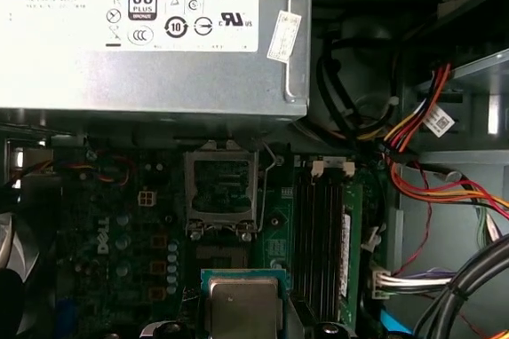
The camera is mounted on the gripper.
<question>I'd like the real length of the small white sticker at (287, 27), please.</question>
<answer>roughly 1.5cm</answer>
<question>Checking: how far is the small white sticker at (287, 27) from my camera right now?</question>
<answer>roughly 10.7cm</answer>
